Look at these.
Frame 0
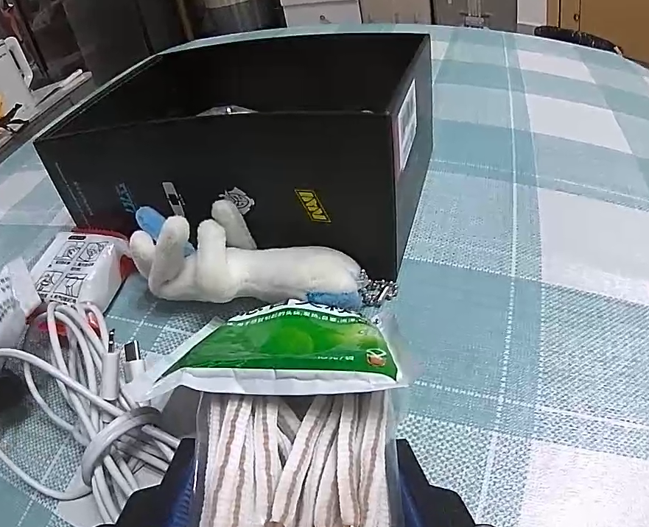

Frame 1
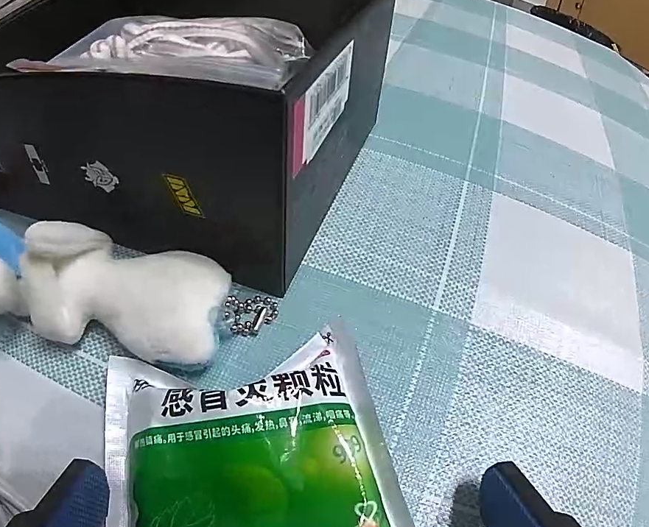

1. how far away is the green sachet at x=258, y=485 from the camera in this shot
9.5 cm.
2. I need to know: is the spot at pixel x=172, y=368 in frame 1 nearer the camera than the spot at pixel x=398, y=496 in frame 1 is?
No.
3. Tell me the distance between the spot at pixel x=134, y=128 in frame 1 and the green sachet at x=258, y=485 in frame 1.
9.6 cm.
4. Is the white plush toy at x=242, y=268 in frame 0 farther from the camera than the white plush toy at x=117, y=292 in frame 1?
Yes.
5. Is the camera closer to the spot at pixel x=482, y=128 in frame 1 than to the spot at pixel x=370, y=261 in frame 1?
No.
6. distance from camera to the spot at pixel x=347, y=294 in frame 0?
15.5 cm.
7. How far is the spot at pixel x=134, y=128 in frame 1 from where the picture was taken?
10.9 cm.
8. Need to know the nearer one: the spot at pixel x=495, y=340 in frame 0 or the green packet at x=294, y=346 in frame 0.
The green packet at x=294, y=346 in frame 0.
